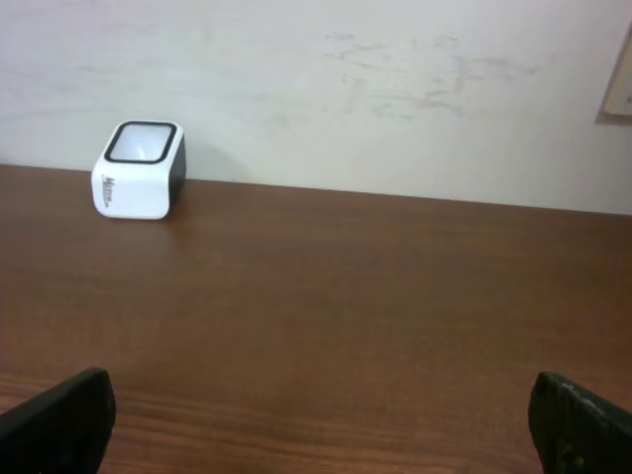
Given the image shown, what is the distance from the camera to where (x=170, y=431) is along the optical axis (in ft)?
0.908

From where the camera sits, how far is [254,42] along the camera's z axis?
54.6 cm

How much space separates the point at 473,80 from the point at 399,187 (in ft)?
0.568

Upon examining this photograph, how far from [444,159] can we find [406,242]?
164mm

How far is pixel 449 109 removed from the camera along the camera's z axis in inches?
22.39

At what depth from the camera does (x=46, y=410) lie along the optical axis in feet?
0.241

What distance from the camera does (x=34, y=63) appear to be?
582 mm

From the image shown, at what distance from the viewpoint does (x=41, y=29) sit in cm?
55.9

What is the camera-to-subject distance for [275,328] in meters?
0.369

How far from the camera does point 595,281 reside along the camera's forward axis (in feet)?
1.522

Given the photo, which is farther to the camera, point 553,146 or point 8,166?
point 8,166

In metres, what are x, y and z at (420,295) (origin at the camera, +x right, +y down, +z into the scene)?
(0.104, 0.058, 0.422)

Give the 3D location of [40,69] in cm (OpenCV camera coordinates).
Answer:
(-37.9, -23.1, 58.5)

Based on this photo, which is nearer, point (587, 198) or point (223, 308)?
point (223, 308)

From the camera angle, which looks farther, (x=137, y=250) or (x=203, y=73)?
(x=203, y=73)

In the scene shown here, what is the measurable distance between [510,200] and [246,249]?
1.313 feet

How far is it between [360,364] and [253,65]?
41.2 centimetres

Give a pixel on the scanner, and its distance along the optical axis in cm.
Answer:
(140,167), 50.4 cm
